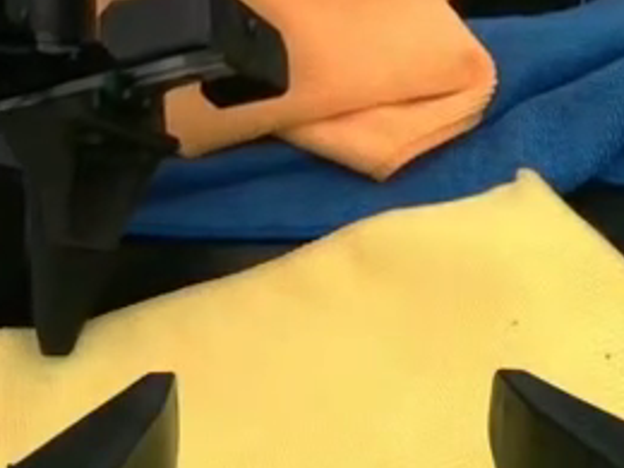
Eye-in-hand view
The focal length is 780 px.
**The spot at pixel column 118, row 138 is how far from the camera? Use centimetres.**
23.7 centimetres

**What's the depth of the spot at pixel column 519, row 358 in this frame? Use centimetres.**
21.7 centimetres

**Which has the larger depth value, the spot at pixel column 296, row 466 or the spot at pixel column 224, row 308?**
the spot at pixel column 224, row 308

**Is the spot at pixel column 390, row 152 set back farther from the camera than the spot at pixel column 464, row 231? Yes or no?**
yes

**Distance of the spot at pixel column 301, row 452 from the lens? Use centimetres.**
21.1 centimetres

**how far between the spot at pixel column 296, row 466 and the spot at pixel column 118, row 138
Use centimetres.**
11.2 centimetres

